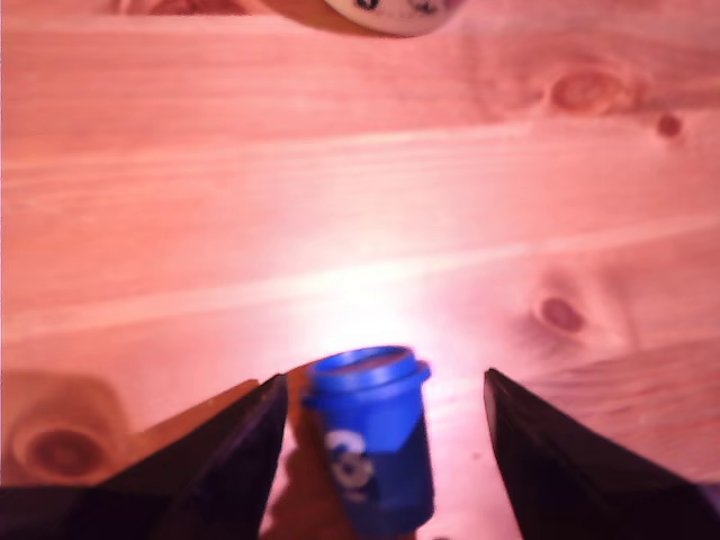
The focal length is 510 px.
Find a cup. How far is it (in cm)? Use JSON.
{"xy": [366, 396], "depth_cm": 12.3}
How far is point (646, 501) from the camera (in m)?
0.062
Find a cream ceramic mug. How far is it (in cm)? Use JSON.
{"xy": [403, 17], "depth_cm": 18.0}
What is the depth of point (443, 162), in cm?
18.4
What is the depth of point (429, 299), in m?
0.170
